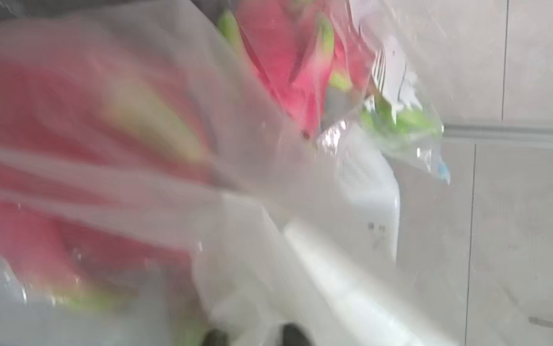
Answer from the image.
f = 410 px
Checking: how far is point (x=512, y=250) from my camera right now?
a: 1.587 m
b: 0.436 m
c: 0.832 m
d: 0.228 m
c

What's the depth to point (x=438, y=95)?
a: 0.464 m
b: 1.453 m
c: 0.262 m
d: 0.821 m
d

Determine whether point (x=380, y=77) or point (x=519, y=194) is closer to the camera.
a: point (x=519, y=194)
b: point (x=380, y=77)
b

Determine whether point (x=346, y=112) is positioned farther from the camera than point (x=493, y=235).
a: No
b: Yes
a

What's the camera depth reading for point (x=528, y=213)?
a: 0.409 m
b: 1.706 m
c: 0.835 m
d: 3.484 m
c

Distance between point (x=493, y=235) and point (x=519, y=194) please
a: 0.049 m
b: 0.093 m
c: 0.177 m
b

